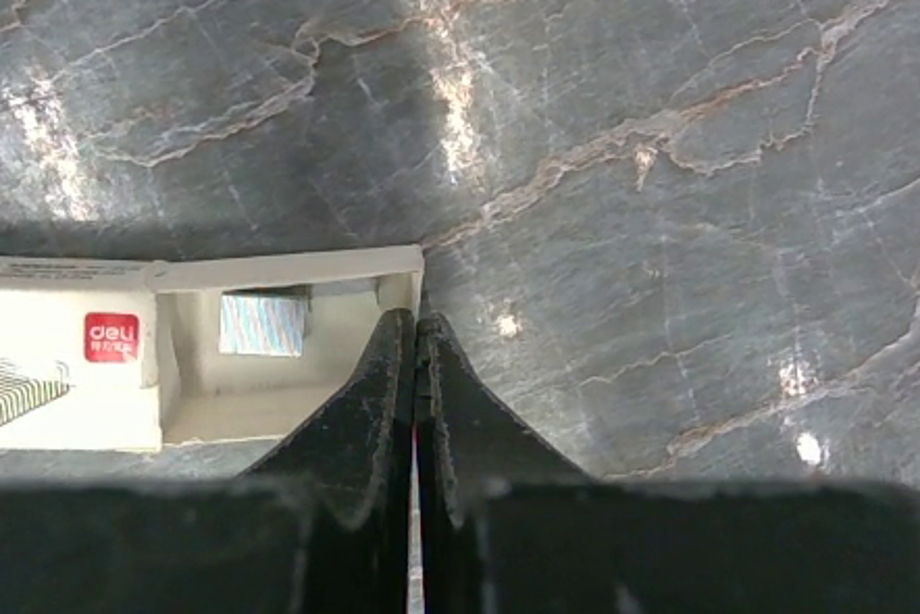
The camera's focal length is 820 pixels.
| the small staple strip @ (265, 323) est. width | 1.5 cm |
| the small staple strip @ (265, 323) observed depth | 14.7 cm |
